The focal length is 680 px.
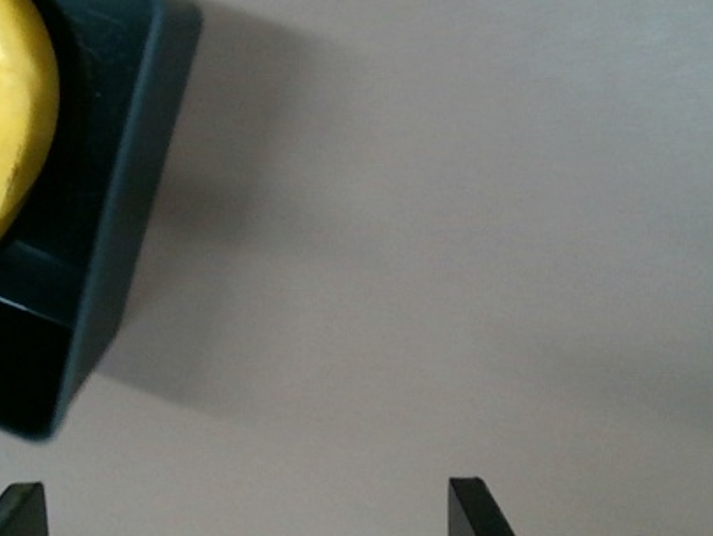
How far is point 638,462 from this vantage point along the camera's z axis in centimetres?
44.0

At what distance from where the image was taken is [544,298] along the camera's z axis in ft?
1.341

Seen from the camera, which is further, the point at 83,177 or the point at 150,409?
the point at 150,409

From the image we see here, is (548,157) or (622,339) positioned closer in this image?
(548,157)

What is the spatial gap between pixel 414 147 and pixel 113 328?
0.216 m

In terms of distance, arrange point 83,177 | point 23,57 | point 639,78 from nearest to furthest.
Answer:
1. point 23,57
2. point 639,78
3. point 83,177

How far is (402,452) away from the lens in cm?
45.1

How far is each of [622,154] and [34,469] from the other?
444 mm

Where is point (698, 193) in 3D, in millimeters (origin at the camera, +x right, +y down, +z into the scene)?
(183, -41, 382)

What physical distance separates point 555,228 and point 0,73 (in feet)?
1.031

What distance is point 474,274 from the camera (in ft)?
1.335

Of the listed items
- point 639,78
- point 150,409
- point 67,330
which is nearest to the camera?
point 639,78

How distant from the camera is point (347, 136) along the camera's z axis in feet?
1.262

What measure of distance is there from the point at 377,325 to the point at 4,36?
0.871ft

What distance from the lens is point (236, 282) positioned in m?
0.420

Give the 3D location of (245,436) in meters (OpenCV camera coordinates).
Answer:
(-0.075, 0.113, 0.457)

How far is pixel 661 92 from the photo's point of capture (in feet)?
1.199

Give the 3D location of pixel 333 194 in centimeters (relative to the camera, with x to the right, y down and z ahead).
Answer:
(-1.4, -4.3, 39.7)

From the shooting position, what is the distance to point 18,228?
41.0 centimetres

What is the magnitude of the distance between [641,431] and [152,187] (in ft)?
1.077

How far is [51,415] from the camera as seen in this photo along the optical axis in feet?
1.154

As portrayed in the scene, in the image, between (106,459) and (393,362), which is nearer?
(393,362)

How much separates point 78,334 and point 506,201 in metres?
0.240
